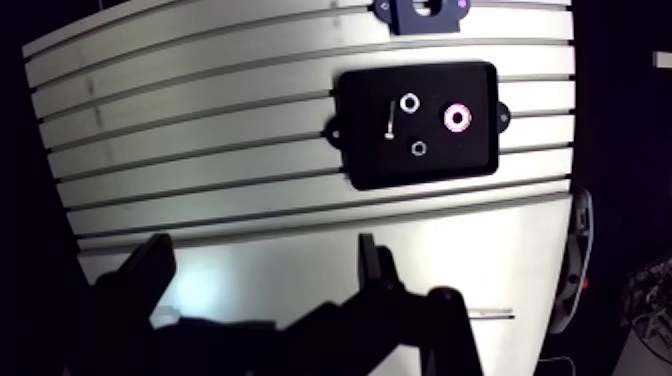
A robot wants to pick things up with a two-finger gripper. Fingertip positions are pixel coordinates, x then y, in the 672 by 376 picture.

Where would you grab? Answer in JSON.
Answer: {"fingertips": [[444, 137], [465, 96]]}

